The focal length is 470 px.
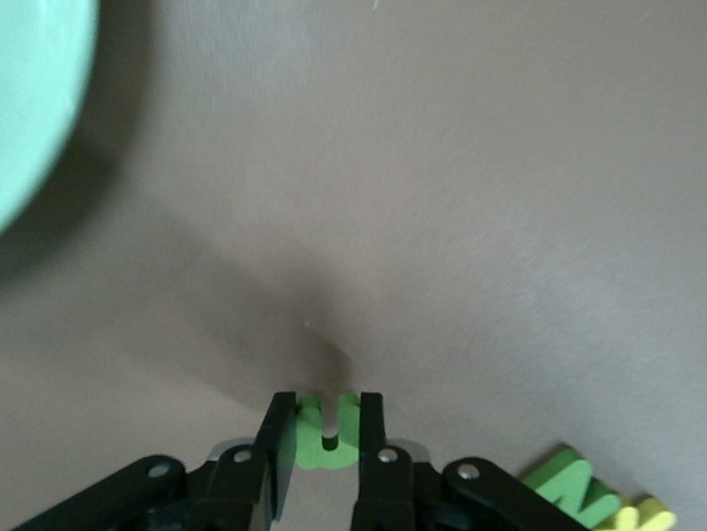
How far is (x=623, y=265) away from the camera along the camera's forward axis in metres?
0.168

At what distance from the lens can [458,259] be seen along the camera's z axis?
16.4 cm

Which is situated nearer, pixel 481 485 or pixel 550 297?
pixel 481 485

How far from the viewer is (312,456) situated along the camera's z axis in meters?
0.167

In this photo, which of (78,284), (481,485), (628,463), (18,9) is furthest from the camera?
(628,463)

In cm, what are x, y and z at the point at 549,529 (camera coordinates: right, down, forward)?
(3.8, 5.1, 9.1)

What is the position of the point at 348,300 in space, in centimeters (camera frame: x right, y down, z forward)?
(-0.2, 1.2, 16.5)

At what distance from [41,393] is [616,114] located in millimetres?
221

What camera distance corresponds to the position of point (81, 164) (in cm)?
15.0

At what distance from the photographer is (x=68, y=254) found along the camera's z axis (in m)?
0.156

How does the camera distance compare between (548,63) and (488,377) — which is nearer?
(548,63)

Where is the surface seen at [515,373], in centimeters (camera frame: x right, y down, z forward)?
(6.0, 4.0, 17.5)

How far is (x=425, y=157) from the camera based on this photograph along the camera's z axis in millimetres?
156

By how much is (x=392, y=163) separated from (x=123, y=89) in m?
0.088

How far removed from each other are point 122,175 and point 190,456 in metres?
0.104

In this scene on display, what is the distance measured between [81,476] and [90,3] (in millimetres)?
159

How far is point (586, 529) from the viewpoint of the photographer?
9.2cm

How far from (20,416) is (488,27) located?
0.685 feet

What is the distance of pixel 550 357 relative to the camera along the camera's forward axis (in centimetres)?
17.4

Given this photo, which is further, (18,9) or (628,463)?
(628,463)

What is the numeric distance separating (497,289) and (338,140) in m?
0.076

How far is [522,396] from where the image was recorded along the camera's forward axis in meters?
0.177

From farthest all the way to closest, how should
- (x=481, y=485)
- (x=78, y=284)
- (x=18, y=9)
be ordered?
(x=78, y=284) > (x=18, y=9) > (x=481, y=485)
